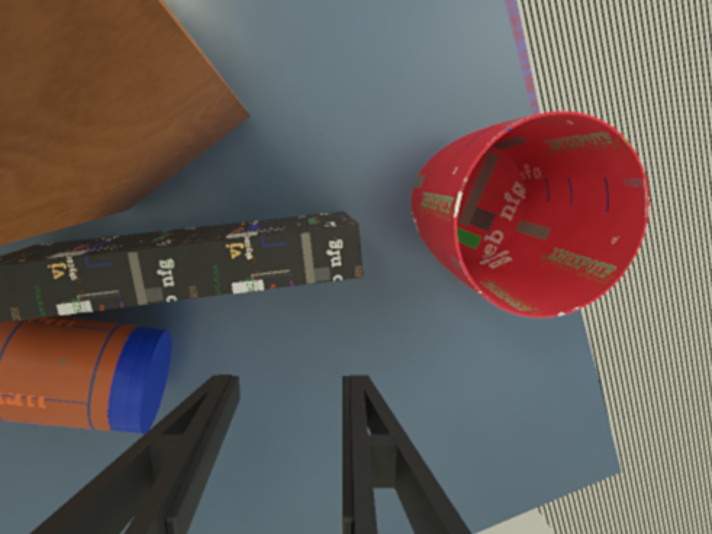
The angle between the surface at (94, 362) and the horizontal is 39 deg.
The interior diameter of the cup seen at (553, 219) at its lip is 0.083 meters.
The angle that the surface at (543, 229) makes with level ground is 83 deg.
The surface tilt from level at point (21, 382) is 12 deg.
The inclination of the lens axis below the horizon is 75 deg.
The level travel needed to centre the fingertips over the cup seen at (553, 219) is 0.112 meters.
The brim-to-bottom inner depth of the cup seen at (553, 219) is 0.087 meters.
